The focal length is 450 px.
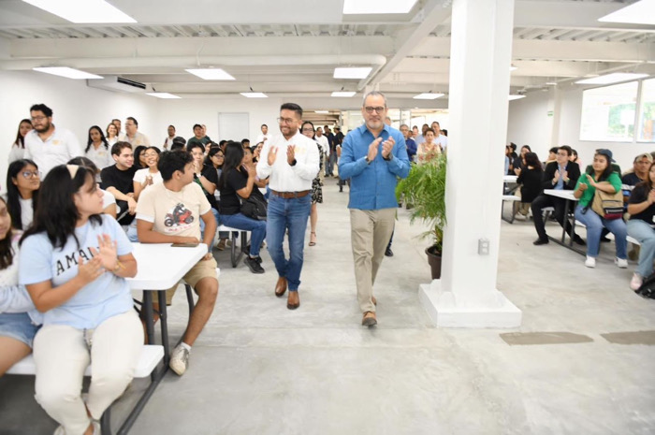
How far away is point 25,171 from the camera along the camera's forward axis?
2.77 meters

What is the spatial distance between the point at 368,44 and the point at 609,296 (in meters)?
5.67

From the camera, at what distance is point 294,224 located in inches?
140

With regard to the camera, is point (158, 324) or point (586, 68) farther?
point (586, 68)

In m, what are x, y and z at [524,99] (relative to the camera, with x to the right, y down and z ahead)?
(6.99, -4.18, 15.90)

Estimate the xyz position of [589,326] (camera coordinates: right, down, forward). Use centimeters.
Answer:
(195, 81, 333)

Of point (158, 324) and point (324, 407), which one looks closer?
point (324, 407)

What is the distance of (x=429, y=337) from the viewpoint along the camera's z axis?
122 inches

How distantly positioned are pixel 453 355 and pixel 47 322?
2258 mm

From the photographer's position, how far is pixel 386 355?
2848mm

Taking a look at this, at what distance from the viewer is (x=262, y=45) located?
797 centimetres

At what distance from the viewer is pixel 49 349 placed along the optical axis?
6.05 ft

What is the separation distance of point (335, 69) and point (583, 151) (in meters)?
7.44

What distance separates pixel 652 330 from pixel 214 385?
122 inches

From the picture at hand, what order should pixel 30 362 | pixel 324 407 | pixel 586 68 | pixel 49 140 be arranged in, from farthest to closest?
pixel 586 68
pixel 49 140
pixel 324 407
pixel 30 362

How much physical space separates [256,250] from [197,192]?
1.81m

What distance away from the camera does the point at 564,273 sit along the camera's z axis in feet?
15.2

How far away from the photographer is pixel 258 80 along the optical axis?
39.8ft

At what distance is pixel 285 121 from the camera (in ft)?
11.3

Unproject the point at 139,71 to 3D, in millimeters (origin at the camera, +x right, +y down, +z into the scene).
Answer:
(-4069, -3166, 9719)

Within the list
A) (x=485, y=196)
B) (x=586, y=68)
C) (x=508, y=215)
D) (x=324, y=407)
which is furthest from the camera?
(x=586, y=68)

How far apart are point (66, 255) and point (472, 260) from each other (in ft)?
8.59
